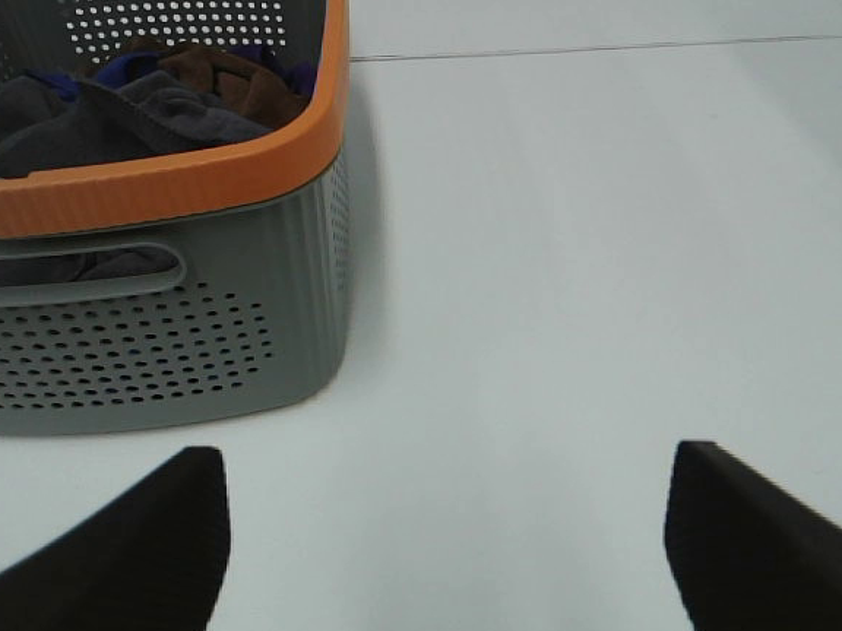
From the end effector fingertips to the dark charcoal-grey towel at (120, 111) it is 37 cm.
